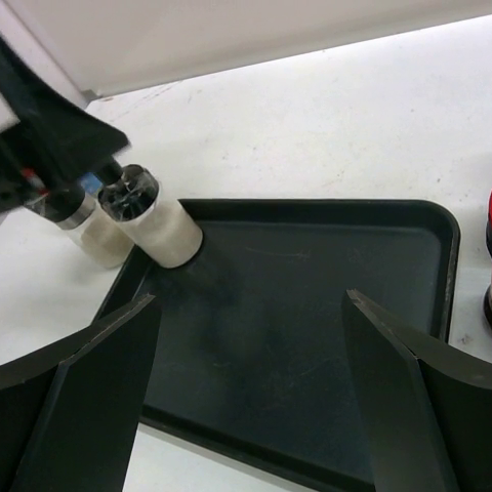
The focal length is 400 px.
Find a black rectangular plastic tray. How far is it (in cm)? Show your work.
Position in the image: (251, 383)
Endpoints: (223, 453), (320, 200)
Size in the image = √((320 − 223)² + (453 − 200)²) = 271 px
Actual size ≈ 23.8 cm
Distance from the camera = focal length × actual size ÷ size in the image = 400 × 23.8 ÷ 271 = 35.1 cm
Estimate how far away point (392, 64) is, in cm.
50.9
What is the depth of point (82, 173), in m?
0.293
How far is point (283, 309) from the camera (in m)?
0.371
